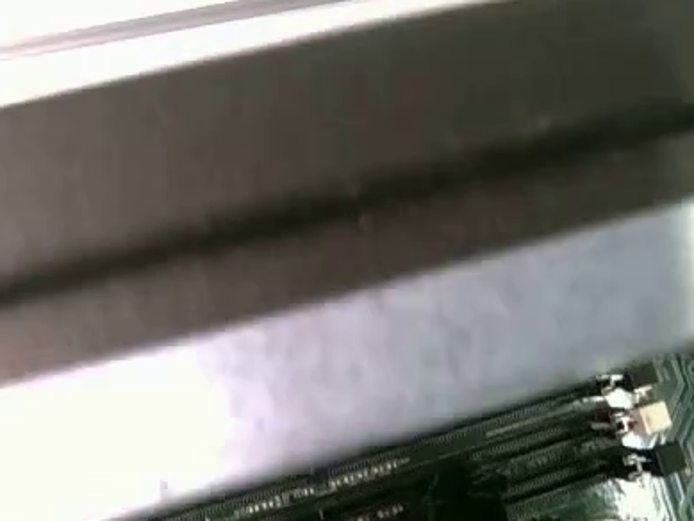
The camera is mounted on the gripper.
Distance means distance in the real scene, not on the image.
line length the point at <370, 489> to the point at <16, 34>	16.1 cm
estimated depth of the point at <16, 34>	21.0 cm
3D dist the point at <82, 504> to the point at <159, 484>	0.3 cm
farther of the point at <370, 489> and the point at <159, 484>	The point at <370, 489>
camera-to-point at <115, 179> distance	3.1 cm
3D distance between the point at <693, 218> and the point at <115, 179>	2.7 cm
